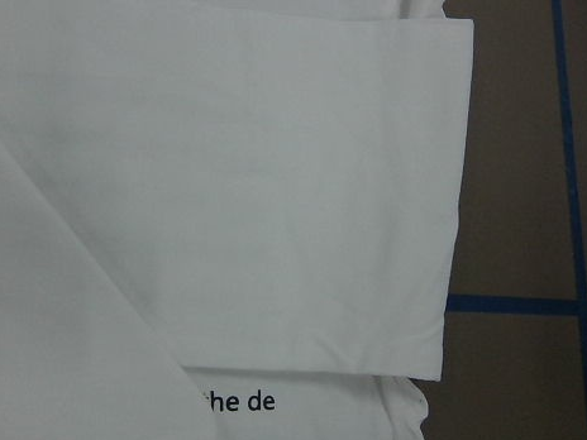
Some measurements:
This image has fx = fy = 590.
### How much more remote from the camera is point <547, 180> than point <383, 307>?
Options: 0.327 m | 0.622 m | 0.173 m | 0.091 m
0.091 m

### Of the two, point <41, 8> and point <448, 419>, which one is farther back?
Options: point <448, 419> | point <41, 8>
point <448, 419>

